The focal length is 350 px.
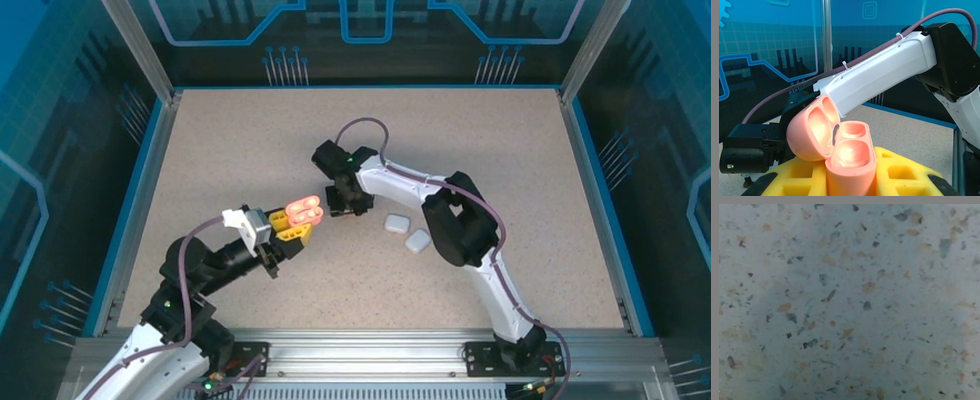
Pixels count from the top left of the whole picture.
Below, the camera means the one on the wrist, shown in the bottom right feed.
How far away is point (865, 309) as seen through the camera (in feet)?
0.280

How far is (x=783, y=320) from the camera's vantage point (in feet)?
0.284

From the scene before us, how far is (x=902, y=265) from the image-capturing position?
8.3 cm

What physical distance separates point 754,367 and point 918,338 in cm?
4.3

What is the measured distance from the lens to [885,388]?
3.56 inches

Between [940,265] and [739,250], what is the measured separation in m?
0.048

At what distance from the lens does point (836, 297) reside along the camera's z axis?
0.278 ft

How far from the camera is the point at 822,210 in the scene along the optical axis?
0.080 metres

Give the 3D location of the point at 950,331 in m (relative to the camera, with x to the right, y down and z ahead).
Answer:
(0.024, 0.007, 0.086)

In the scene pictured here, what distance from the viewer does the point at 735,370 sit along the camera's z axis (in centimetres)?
9.0

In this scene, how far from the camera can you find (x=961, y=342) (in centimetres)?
8.7

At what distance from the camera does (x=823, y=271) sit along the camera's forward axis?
0.083 meters

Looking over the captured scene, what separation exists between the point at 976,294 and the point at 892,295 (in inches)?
0.77

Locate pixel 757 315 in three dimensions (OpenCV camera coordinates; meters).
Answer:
(-0.024, 0.003, 0.086)

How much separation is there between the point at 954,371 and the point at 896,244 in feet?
0.115

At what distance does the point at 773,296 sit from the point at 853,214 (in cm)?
2.8

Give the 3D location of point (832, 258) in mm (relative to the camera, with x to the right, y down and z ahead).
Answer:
(-4, -10, 82)
